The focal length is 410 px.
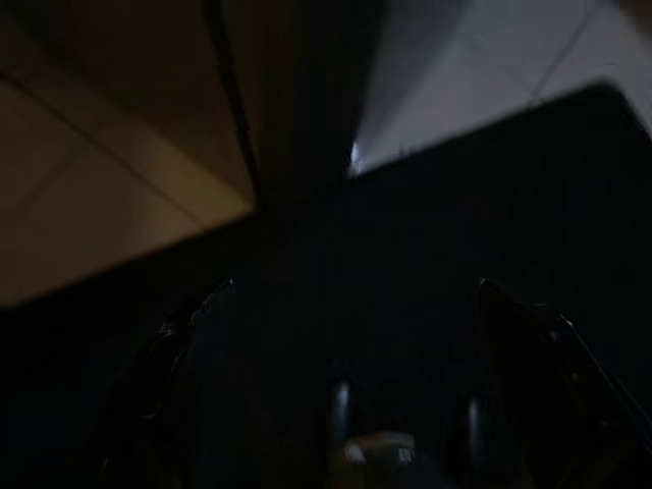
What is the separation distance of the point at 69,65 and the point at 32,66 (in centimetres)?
7.4

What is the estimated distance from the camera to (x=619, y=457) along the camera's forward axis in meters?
0.063

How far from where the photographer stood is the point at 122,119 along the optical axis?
2.629 feet

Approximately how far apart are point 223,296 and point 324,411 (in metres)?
0.569

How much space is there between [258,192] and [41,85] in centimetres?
52.6

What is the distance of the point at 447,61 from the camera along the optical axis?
0.812 meters

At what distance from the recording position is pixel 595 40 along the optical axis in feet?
2.775

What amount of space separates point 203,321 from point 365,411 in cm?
58.6

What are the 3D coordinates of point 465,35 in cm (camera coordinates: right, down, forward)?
(27.5, -42.5, 82.6)

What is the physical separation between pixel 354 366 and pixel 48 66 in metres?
0.837

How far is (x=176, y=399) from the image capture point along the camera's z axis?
70 millimetres

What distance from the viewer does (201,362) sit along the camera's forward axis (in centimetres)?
8.0

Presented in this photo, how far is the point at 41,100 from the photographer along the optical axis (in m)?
0.813

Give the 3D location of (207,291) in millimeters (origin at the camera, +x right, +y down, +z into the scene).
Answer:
(-28, 11, 95)

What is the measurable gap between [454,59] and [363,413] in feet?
2.243

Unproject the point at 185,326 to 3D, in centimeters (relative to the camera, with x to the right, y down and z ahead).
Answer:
(-2.8, 1.6, 7.9)

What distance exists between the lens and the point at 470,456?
0.601m

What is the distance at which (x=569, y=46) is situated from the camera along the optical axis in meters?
0.839
